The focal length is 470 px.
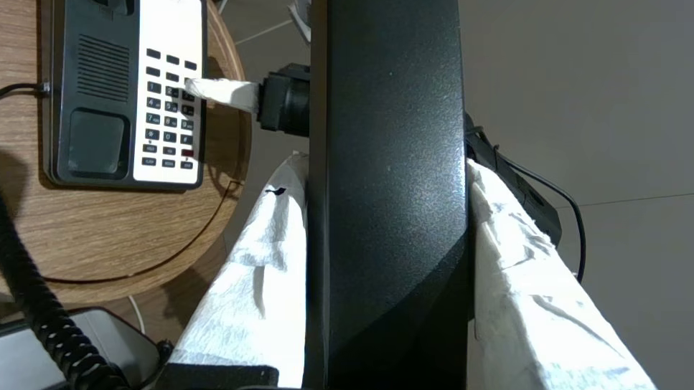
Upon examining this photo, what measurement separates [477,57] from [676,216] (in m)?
0.424

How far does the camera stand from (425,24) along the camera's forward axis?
10.4 centimetres

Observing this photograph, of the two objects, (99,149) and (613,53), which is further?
(613,53)

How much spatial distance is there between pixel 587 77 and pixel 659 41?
0.355ft

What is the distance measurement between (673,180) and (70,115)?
81.3 centimetres

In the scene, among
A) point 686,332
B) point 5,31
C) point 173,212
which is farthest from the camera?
point 686,332

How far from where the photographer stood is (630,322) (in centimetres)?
75.4

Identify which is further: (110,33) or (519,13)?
(519,13)

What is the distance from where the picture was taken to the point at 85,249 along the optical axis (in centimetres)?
43.0

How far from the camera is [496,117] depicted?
0.860 m

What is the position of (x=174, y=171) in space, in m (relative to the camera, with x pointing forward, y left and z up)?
(0.474, 0.177, 0.024)

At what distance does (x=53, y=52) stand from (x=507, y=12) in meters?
0.735

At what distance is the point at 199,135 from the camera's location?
0.495 m

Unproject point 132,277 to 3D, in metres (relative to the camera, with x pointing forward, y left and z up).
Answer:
(0.463, 0.216, -0.084)

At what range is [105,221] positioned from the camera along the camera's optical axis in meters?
0.452

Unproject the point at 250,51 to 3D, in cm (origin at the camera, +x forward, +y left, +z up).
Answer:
(116.4, 24.3, 36.1)

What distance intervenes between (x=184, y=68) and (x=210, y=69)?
8.4 cm

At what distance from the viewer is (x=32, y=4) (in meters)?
0.412

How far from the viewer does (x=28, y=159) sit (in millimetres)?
394

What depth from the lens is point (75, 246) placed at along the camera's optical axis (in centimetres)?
42.3

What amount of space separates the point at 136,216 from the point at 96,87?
0.452ft

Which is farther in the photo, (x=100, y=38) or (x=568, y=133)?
(x=568, y=133)

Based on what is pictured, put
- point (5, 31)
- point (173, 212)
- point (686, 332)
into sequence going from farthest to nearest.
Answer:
1. point (686, 332)
2. point (173, 212)
3. point (5, 31)
